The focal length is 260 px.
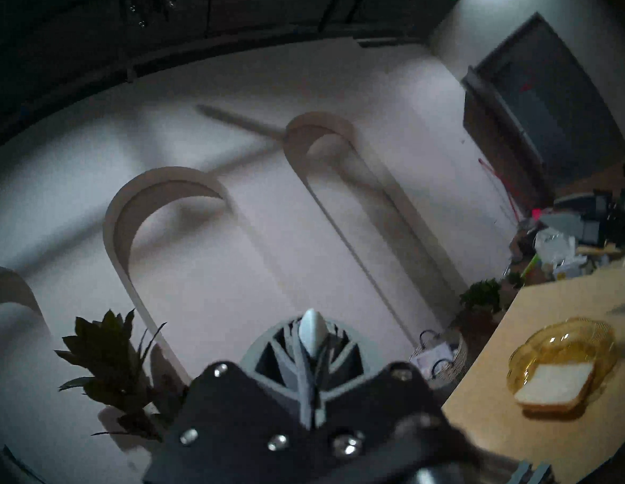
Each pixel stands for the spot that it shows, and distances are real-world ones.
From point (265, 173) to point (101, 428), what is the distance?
6.175 feet

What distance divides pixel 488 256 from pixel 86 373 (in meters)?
3.150

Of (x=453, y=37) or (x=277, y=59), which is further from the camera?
(x=453, y=37)

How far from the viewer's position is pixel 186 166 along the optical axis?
1609 mm

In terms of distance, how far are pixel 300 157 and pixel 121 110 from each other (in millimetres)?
1359

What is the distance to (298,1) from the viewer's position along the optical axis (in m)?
3.708

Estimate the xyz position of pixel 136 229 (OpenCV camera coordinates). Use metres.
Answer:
(-1.128, -0.084, 1.577)

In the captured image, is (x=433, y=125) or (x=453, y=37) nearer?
(x=433, y=125)

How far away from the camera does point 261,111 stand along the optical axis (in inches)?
75.81

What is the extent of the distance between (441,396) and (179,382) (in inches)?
55.50

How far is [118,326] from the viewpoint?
1.046 metres

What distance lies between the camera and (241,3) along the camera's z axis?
3212 millimetres

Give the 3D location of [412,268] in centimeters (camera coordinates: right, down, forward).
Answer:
(87.0, 22.5, 220.1)

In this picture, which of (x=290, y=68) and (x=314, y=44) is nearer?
(x=290, y=68)

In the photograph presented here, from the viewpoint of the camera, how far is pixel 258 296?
1.712 metres

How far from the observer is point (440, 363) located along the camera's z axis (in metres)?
1.287

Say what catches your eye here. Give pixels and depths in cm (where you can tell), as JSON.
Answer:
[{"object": "knife", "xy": [312, 333], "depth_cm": 10.1}, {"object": "amber glass plate", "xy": [572, 328]}]

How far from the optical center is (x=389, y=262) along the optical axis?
2.137 meters
